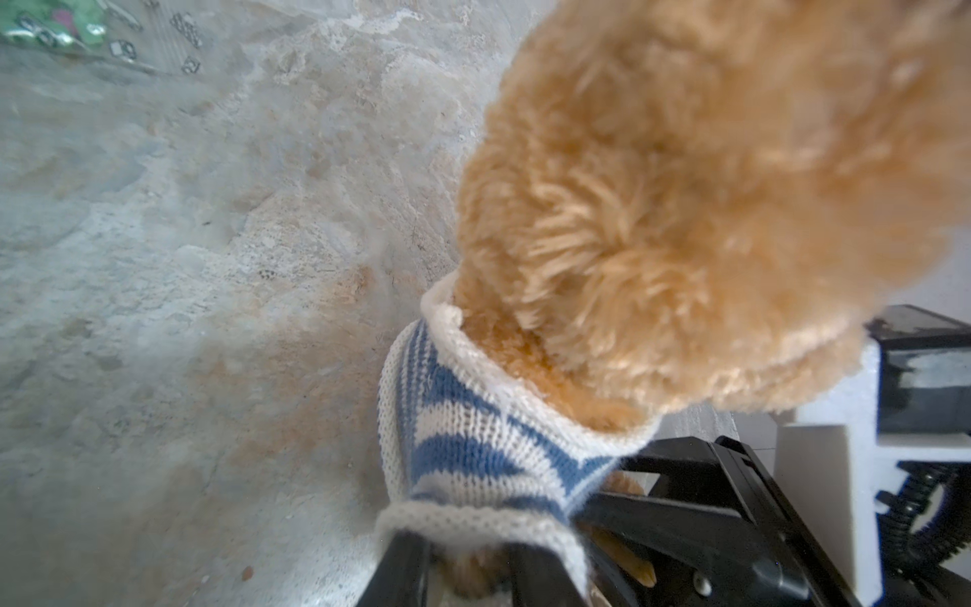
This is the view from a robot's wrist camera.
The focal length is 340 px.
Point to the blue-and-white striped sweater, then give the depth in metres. (461, 436), 0.079 m
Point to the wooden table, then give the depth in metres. Not in frame.
